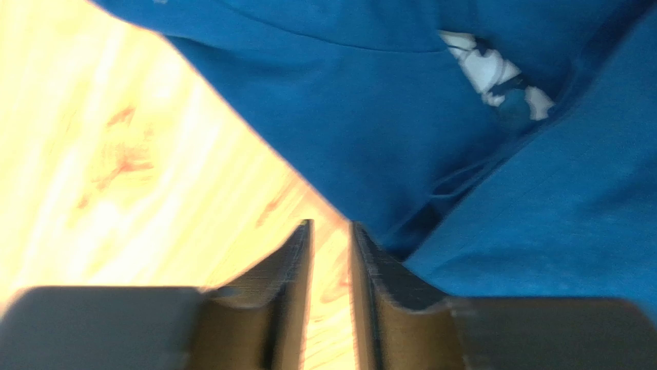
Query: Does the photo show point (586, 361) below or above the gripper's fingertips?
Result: Point (586, 361) appears below the gripper's fingertips in the photo.
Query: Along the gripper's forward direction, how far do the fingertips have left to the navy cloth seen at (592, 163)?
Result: 24 mm more.
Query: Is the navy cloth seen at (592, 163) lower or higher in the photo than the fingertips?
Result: The navy cloth seen at (592, 163) is higher in the photo.
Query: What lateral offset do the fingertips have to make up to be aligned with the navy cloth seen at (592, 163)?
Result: 117 mm to the right to line up with the navy cloth seen at (592, 163).
